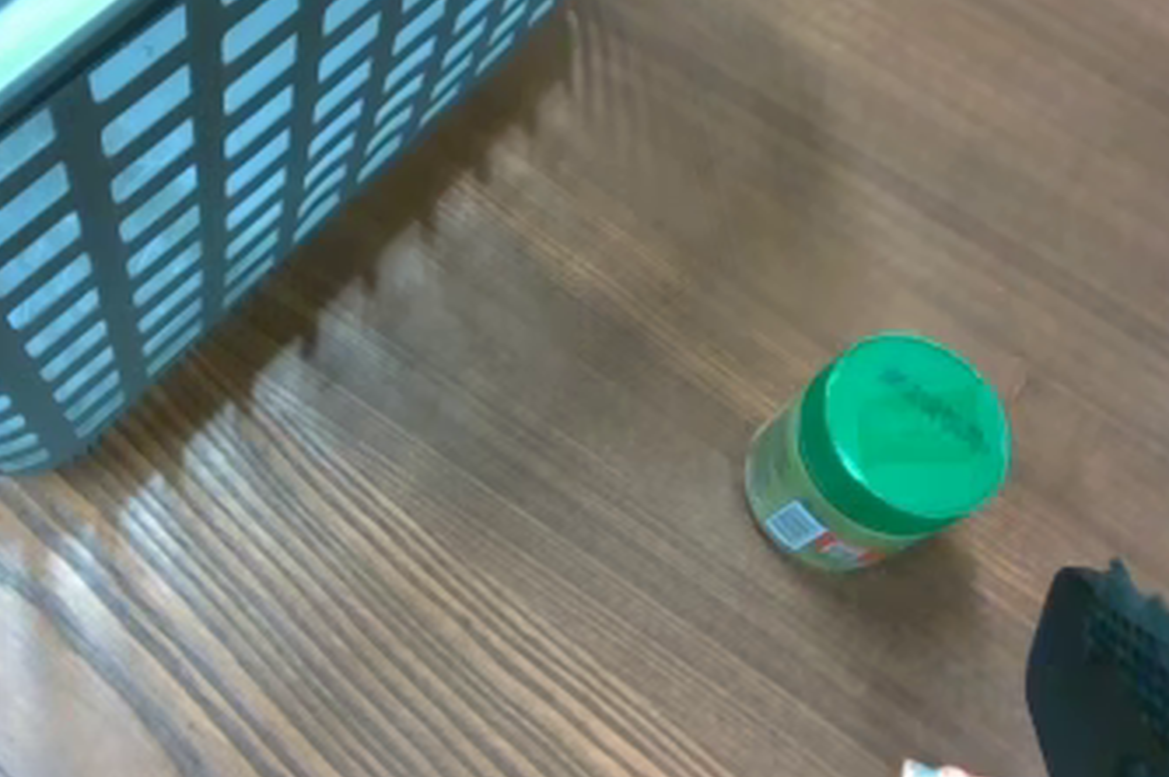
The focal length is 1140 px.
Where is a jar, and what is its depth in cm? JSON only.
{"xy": [880, 456], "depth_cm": 37.4}
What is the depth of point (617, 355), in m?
0.473
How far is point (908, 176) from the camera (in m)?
0.537
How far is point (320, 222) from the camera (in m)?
0.442
